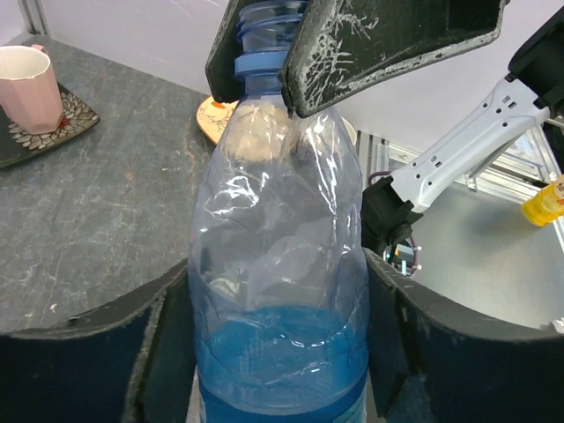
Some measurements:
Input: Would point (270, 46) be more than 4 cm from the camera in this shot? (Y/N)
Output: Y
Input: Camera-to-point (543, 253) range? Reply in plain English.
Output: It's roughly 72.4 cm from the lens.
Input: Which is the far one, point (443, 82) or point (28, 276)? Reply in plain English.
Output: Point (443, 82) is farther.
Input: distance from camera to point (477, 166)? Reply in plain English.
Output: It's about 78.6 cm away.
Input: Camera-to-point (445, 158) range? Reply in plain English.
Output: The camera is 44.8 cm from point (445, 158).
